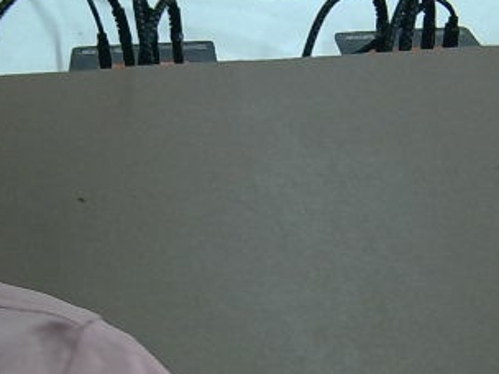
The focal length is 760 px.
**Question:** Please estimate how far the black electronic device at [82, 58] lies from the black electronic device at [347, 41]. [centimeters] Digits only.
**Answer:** 17.3

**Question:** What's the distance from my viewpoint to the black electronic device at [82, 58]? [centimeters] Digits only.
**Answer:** 48.4

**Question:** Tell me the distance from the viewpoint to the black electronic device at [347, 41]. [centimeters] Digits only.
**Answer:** 50.6

